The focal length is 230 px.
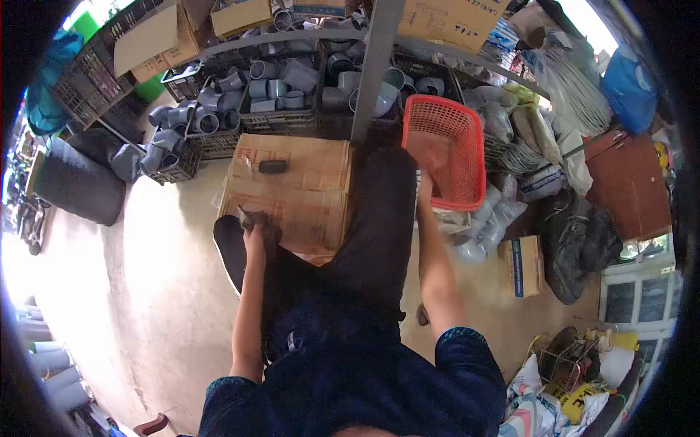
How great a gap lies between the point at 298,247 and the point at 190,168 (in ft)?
2.52

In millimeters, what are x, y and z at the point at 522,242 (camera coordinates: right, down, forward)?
(932, 119, 925)

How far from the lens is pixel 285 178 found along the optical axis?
0.84 metres

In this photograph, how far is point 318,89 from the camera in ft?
2.91

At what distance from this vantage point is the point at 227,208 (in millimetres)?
779

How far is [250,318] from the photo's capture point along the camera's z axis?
404 mm

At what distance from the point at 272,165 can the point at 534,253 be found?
53.52 inches

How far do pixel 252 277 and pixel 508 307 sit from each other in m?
1.34

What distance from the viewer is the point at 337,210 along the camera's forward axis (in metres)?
0.82

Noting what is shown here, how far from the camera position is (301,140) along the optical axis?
2.809ft

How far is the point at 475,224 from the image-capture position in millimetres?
1033

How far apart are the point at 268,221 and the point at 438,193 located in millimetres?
706

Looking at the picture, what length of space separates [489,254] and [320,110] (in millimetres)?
1115

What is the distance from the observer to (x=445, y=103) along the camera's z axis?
2.500 feet

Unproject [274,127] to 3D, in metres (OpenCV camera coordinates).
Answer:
(-0.324, -0.412, 0.909)

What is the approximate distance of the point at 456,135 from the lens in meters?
0.89

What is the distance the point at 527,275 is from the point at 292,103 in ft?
4.76

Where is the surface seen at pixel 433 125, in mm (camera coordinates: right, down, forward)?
(381, -418, 882)
